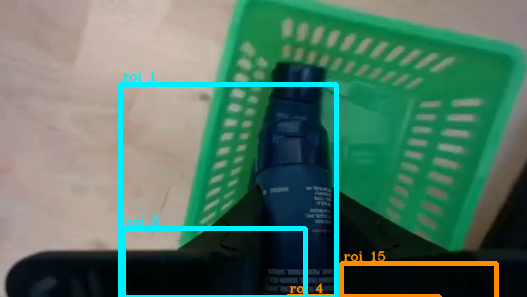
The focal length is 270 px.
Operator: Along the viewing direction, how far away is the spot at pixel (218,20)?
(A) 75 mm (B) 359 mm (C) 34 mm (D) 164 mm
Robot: D
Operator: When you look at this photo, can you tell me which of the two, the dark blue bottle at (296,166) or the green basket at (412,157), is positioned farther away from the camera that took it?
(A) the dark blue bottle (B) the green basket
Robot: B
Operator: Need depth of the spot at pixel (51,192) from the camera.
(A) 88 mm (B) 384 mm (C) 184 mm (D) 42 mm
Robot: C
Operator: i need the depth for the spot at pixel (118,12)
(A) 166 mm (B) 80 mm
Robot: A
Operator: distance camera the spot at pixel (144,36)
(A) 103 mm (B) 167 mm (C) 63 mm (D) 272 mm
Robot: B
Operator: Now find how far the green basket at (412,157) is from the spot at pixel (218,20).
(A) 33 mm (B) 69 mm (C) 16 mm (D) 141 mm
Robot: D
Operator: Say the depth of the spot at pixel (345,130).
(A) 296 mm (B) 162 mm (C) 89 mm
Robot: B
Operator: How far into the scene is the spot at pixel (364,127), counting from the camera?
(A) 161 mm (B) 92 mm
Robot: A
